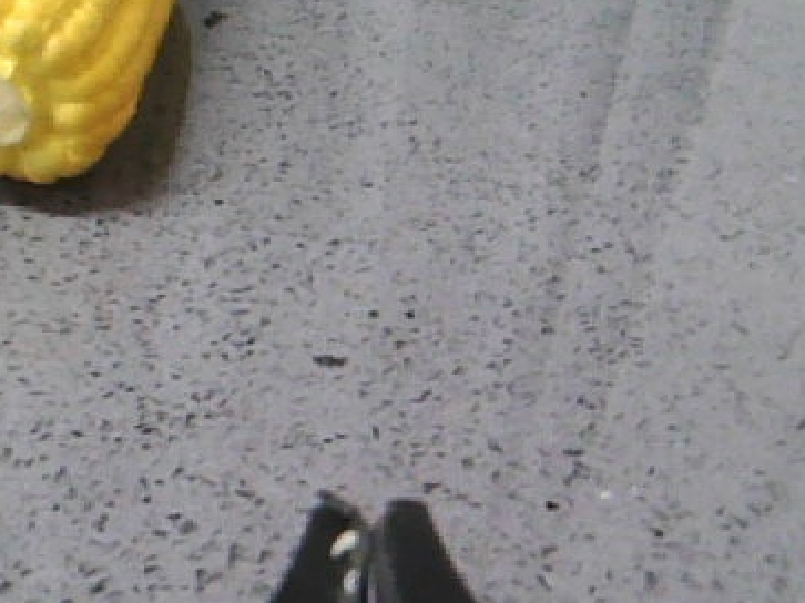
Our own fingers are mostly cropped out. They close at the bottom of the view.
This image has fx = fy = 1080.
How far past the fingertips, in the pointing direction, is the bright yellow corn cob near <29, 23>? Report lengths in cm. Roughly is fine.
12 cm
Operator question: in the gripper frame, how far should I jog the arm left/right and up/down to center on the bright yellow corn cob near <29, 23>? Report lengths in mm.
left: 65 mm / up: 44 mm
